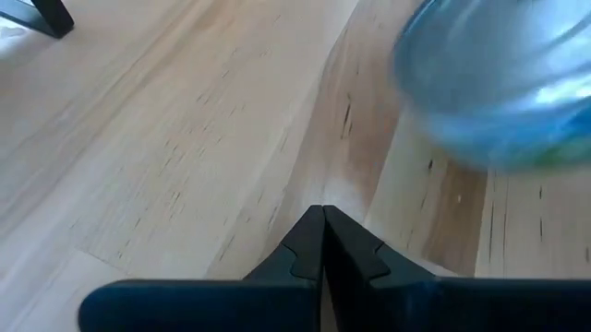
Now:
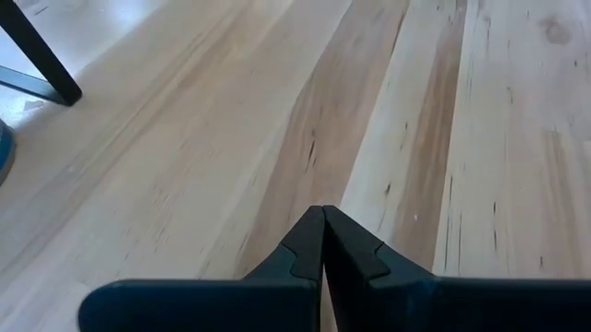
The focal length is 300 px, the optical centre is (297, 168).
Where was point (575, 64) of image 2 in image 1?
out of view
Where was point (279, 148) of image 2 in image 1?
[310, 109]
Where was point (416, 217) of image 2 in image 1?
[459, 198]
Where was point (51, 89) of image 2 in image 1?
[36, 15]
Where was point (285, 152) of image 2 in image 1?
[318, 115]
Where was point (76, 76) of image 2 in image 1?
[67, 2]
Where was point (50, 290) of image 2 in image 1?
[46, 258]
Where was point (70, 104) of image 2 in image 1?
[59, 36]
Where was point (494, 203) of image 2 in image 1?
[540, 189]
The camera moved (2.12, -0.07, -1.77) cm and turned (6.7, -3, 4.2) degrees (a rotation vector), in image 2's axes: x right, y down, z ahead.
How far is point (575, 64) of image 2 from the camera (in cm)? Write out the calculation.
Same point in image 1: out of view, so can't triangulate
Depth ≈ 20.1 cm
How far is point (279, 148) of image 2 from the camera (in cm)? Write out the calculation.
Same point in image 1: (310, 109)
Lens distortion: small
Without the rotation = (310, 109) rotated by (-6.7, 3, -4.2) degrees = (322, 143)
Parallax in x = 322 - 279 = 43 px
Pixels from centre = 322 - 297 = 25 px
Depth = (focal length × move right - pixels from centre × move ahead) / parallax = (300 × 2.12 - 25 × (-1.77)) / 43 = (636 - (-44.25)) / 43 = 680.25 / 43 = 15.8 cm
